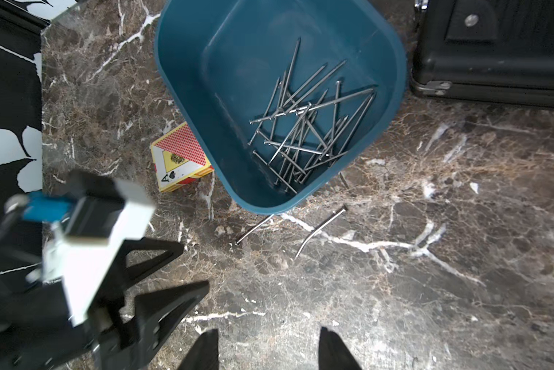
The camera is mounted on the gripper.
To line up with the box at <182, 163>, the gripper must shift left.
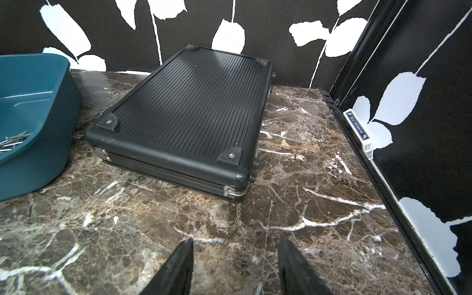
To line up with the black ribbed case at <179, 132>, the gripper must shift left.
